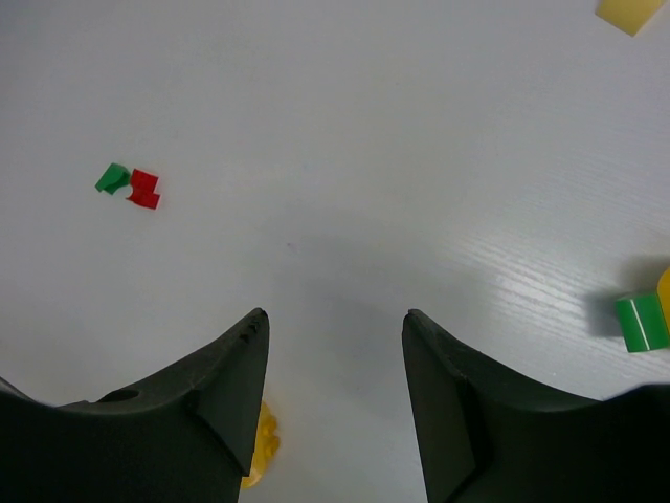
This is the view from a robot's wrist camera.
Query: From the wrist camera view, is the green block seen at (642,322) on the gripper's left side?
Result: nope
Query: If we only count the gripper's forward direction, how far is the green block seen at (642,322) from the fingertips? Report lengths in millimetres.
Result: Close to 47 mm.
